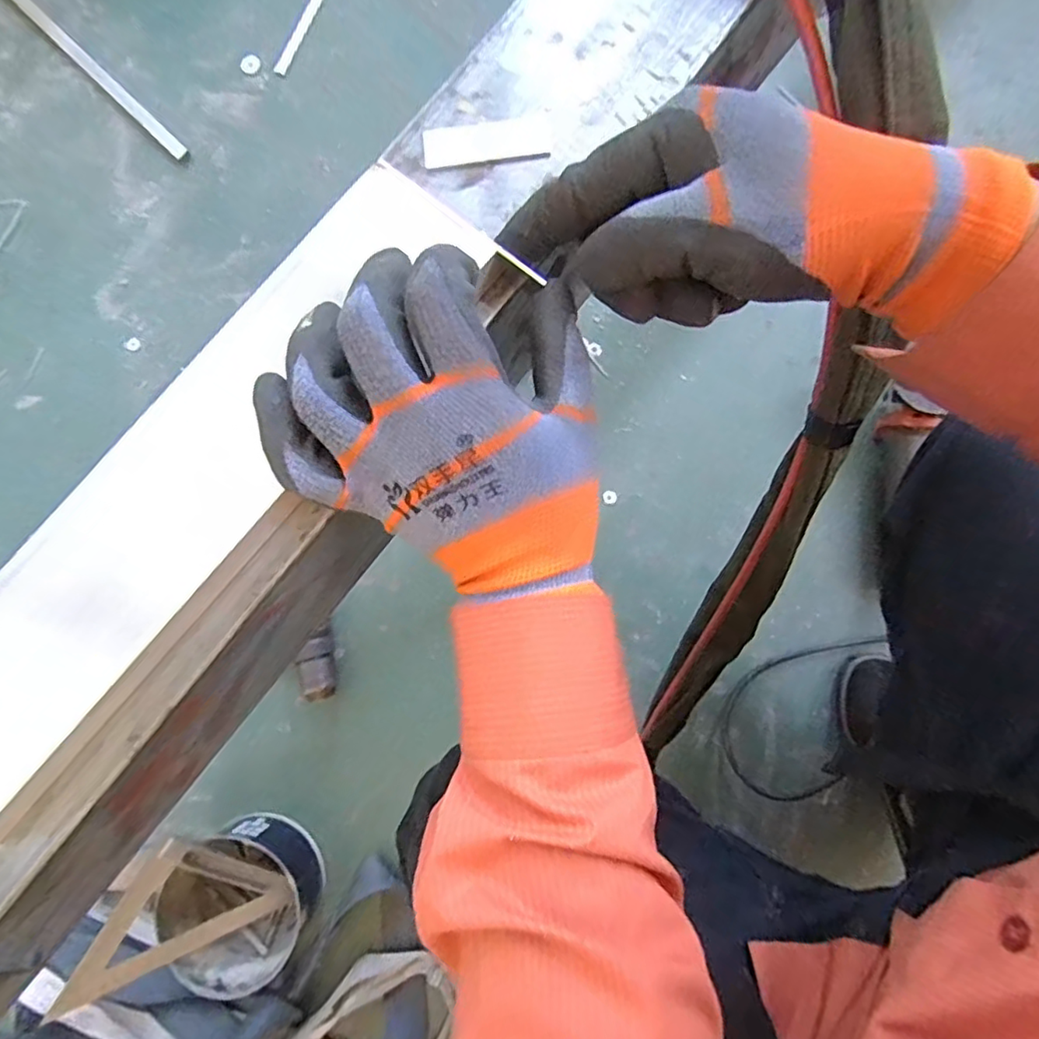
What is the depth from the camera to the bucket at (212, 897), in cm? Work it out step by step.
Edges: (311, 836), (174, 977)
Real size parallel to the image plane ≈ 22.7 cm
Size in pixels = √((311 - 174)² + (977 - 836)²) = 197 px
Focal length ≈ 590 px
Distance from the camera = focal length × real size / size in pixels = 590 × 22.7 / 197 = 68.0 cm
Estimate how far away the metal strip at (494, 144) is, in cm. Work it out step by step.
Edges: (422, 150), (551, 136)
Real size parallel to the image plane ≈ 6.3 cm
Size in pixels = √((551 - 422)² + (150 - 136)²) = 130 px
Distance from the camera = focal length × real size / size in pixels = 590 × 6.3 / 130 = 28.6 cm
